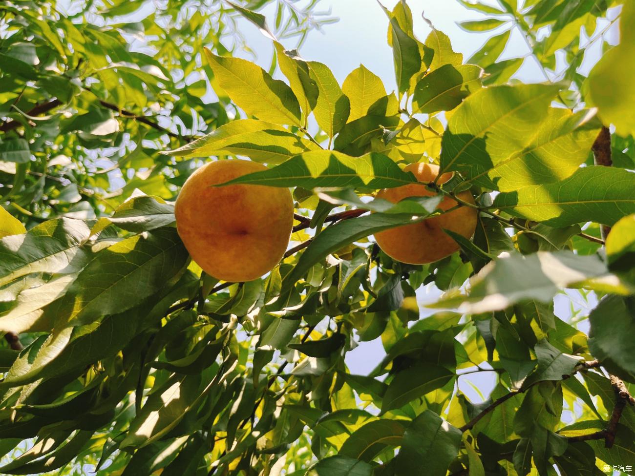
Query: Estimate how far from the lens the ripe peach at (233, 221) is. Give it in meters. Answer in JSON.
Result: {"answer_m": 0.490}
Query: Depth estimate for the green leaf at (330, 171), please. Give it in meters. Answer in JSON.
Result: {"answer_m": 0.397}
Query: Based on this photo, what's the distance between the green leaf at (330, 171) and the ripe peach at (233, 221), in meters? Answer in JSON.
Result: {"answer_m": 0.113}
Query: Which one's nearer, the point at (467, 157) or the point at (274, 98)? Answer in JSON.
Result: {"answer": "point at (467, 157)"}
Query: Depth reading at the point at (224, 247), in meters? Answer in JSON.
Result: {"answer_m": 0.488}
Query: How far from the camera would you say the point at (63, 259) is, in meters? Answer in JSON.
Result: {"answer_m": 0.460}
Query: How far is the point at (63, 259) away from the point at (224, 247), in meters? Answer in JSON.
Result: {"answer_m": 0.097}
